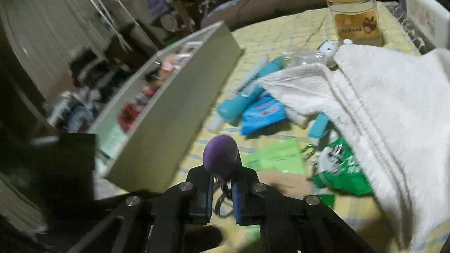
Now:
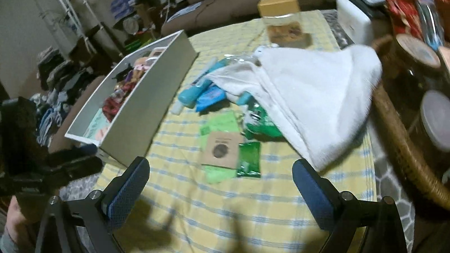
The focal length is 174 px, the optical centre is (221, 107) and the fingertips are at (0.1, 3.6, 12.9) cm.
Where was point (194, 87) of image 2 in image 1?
[239, 96]
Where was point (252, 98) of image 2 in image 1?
[330, 124]
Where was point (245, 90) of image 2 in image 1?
[319, 110]
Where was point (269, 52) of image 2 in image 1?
[348, 51]
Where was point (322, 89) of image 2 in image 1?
[422, 116]
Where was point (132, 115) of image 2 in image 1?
[155, 129]
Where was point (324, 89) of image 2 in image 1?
[425, 116]
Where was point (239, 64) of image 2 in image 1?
[306, 67]
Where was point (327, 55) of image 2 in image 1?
[416, 61]
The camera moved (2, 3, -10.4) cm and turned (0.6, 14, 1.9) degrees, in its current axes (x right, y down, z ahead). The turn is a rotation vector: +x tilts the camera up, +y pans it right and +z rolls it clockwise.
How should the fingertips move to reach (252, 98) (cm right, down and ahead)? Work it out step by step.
In image 1: (330, 124)
Lens distortion: too large to triangulate
Estimated depth ≈ 27.0 cm
Right of the camera ≈ 5.0 cm
Down from the camera ≈ -1.5 cm
From the fingertips = (right, down, depth) - fingertips = (5.0, -1.5, 27.0) - (0.1, 3.6, 12.9) = (4.9, -5.1, 14.1) cm
If I closed now, would that point be between the fingertips? no
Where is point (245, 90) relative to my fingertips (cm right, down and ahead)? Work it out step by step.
In image 1: (319, 110)
Lens distortion: too large to triangulate
Estimated depth ≈ 28.7 cm
Right of the camera = (x - centre x) · depth / focal length = (245 - 221) · 28.7 / 174 = 4.0 cm
Down from the camera = (y - centre y) · depth / focal length = (90 - 107) · 28.7 / 174 = -2.8 cm
From the fingertips = (right, down, depth) - fingertips = (4.0, -2.8, 28.7) - (0.1, 3.6, 12.9) = (3.9, -6.4, 15.8) cm
If I closed now, would that point be between the fingertips? no
